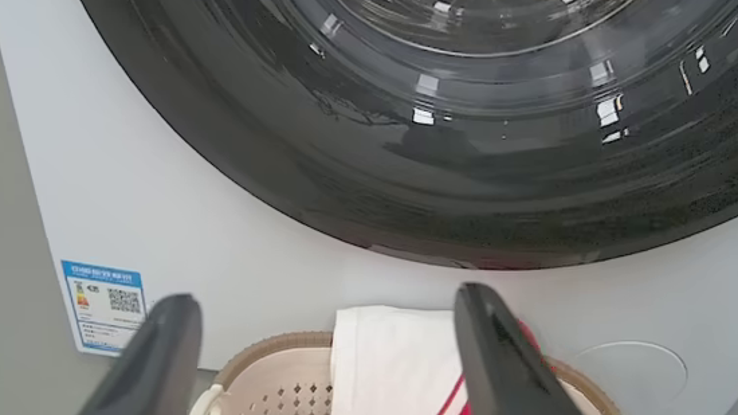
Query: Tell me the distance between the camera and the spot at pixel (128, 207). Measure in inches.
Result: Around 18.5 in.
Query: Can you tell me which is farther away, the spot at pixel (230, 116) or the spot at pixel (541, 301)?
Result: The spot at pixel (541, 301) is further away.
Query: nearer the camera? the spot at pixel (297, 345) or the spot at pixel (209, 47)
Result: Looks like the spot at pixel (209, 47).
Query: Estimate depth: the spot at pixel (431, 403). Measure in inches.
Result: Around 18.2 in.
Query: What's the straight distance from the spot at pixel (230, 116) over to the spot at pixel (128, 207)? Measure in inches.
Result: 5.5 in or so.
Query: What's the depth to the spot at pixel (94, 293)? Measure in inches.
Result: It's 20.8 in away.
